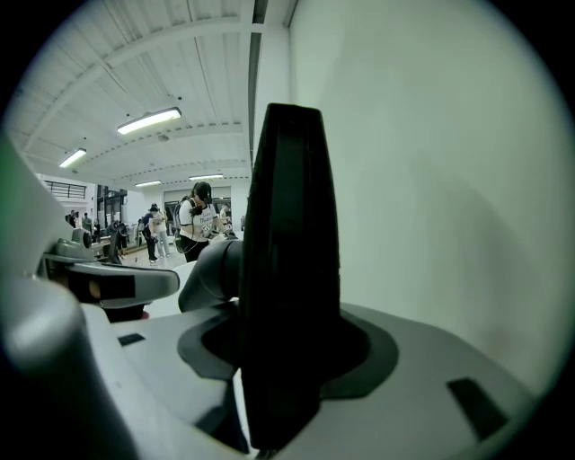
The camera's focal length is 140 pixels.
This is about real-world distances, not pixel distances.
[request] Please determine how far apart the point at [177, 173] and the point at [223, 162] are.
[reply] 1.71 m
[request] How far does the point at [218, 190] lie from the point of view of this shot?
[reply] 4.79 m
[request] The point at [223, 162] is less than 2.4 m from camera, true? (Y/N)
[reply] N
